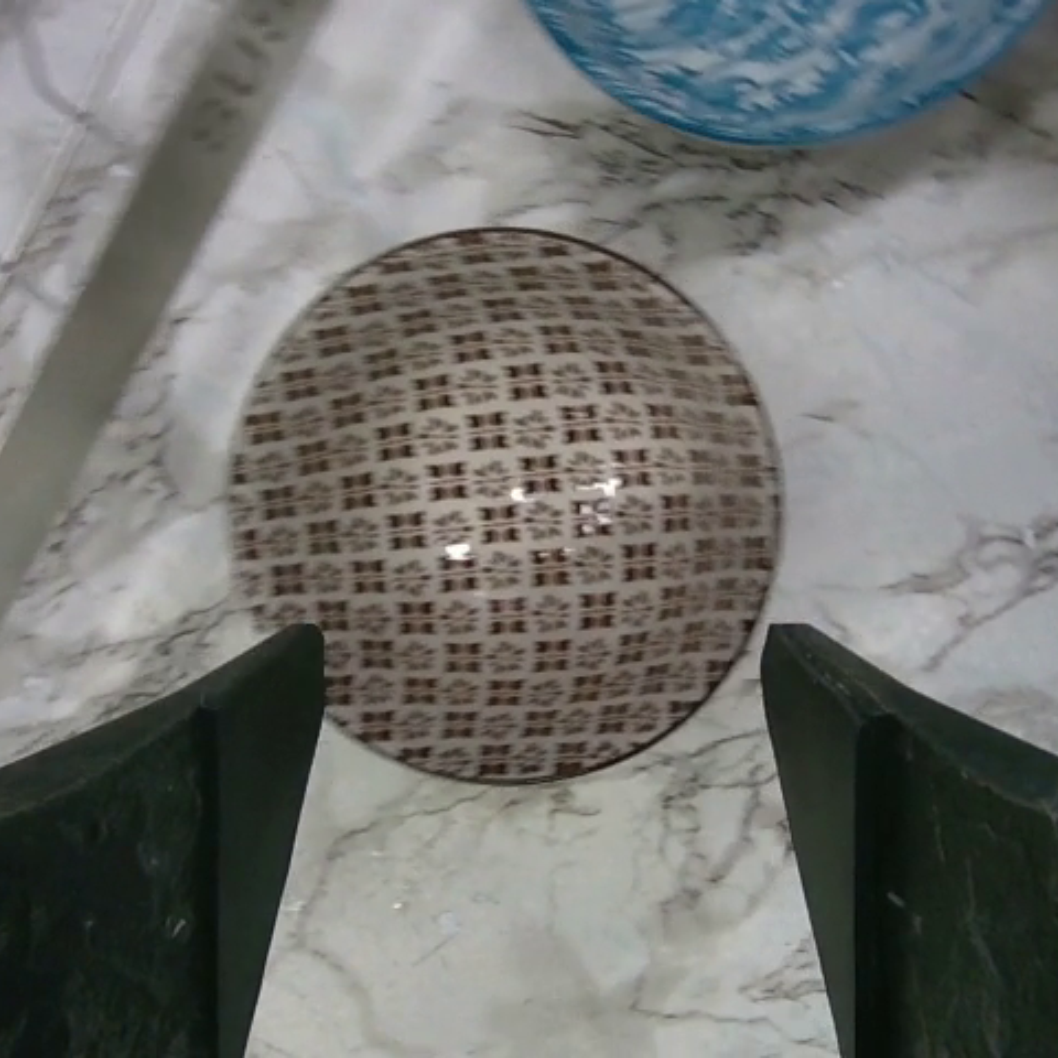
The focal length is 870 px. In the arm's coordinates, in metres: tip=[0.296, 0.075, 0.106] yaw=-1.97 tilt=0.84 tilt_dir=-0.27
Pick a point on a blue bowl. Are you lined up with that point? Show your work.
Blue bowl: at (728, 71)
Where the gripper would land if lowered vertically: (601, 584)
Error right in the image ≈ 0.034 m
Error up in the image ≈ 0.127 m
Image right, in the arm's axes = (cos(yaw), sin(yaw)) = (cos(-1.97), sin(-1.97)) = (-0.389, -0.921)
Image up, in the arm's axes = (-sin(yaw), cos(yaw)) = (0.921, -0.389)
Move = error right × image right + error up × image up = 0.034 × (-0.389, -0.921) + 0.127 × (0.921, -0.389) = (0.104, -0.081) m
Target = tip + move = (0.296, 0.075) + (0.104, -0.081) = (0.400, -0.006) m
Distance to move = √(0.104² + (-0.081)²) = 0.132 m
Lined up (within 0.02 m)? 0.132 ≥ 0.02, so no
